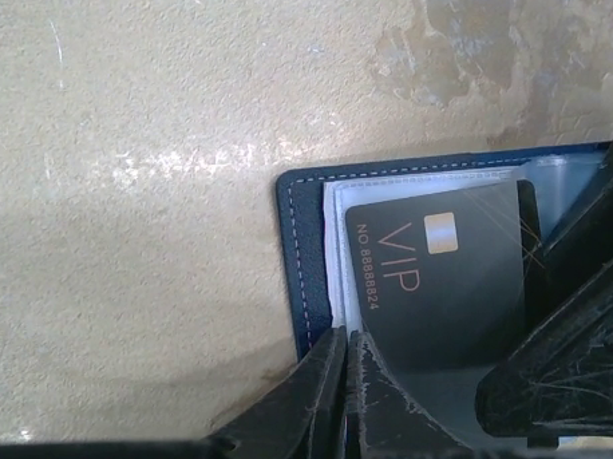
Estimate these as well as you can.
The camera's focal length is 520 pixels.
In the real world, how wide is the black VIP card?
5.0 centimetres.
what is distance of the black VIP card to the camera
15.3 centimetres.
